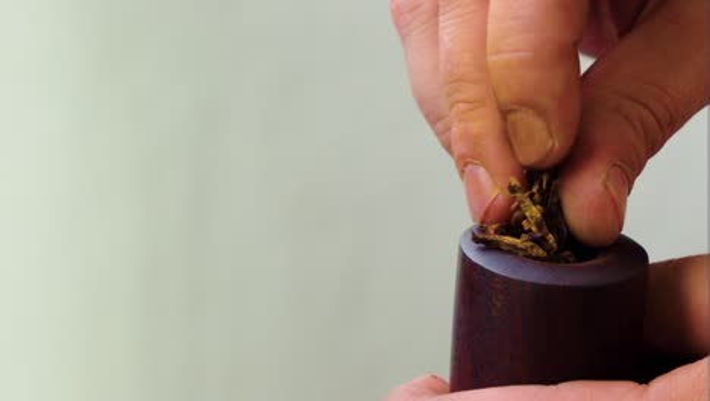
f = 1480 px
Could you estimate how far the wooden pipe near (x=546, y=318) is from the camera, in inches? About 12.1 in.
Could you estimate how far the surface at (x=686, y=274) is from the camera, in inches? About 13.5 in.
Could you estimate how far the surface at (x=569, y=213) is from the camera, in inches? About 12.7 in.
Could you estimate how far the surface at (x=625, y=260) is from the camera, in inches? About 12.4 in.
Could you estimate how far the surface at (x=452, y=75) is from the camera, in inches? About 13.6 in.
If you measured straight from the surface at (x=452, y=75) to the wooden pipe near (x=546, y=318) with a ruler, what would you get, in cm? Estimated: 6.8 cm.
